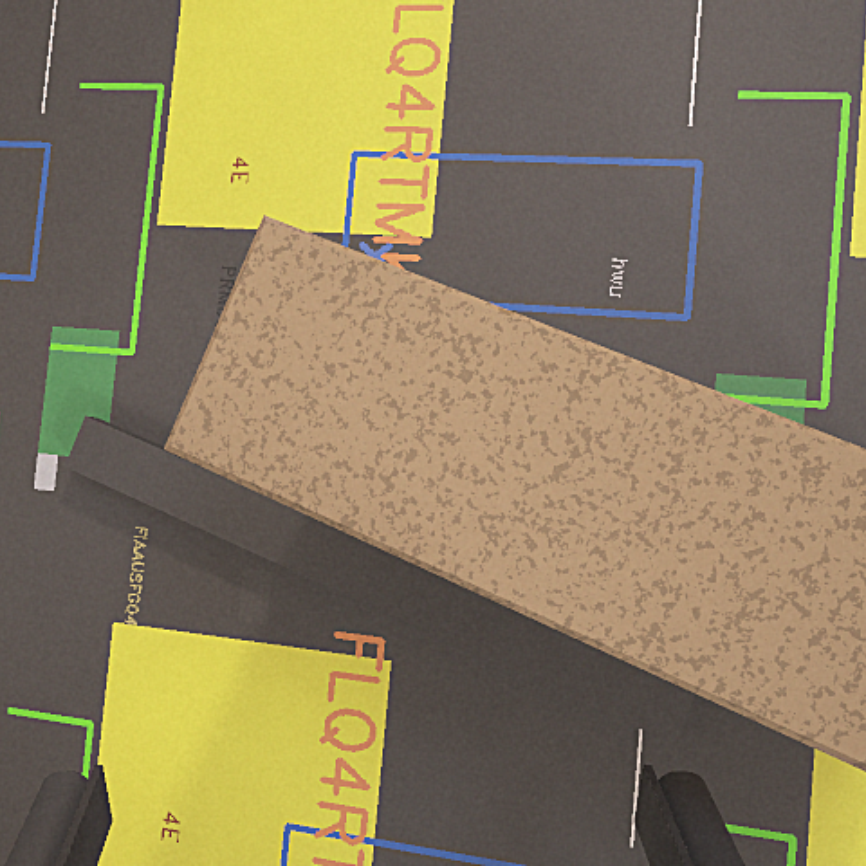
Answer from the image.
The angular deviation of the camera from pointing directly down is 6 deg.
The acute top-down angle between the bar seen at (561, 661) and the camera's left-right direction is 22 deg.
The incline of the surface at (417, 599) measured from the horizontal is 0 deg.
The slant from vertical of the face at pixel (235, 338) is 90 deg.
